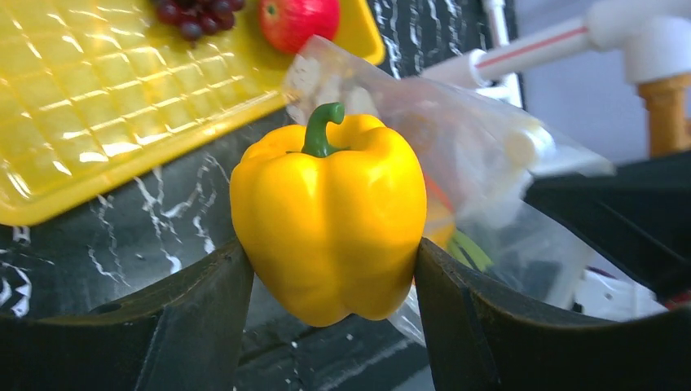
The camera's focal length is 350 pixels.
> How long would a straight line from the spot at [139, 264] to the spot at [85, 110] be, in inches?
5.2 in
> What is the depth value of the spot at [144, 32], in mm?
306 mm
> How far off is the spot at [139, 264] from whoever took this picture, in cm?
29.9 cm
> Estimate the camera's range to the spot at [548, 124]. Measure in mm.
769 mm
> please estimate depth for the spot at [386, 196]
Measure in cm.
11.4 cm
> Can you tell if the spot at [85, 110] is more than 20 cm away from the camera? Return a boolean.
true
